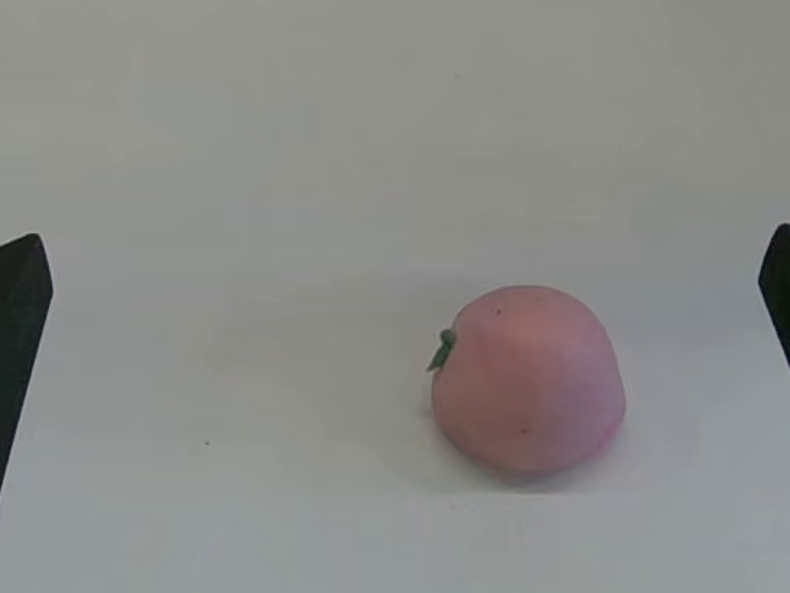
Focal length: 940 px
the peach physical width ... 57 mm
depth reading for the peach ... 269 mm
